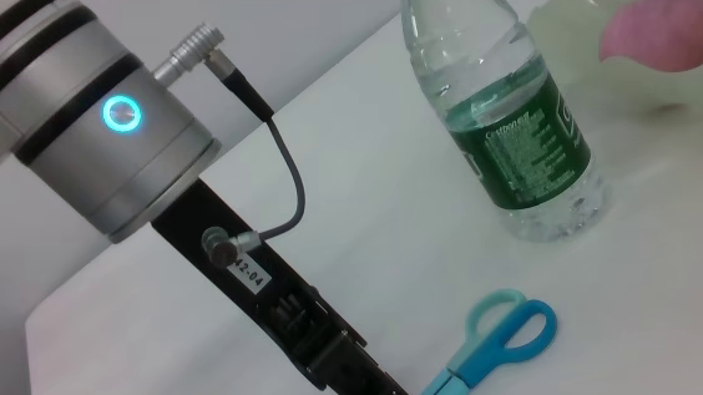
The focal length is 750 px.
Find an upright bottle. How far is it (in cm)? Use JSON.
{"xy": [500, 120], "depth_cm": 36.5}
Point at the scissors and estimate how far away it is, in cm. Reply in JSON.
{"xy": [481, 360], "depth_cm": 35.5}
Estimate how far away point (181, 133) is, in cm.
27.6
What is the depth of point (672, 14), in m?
0.421
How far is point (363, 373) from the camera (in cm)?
30.4
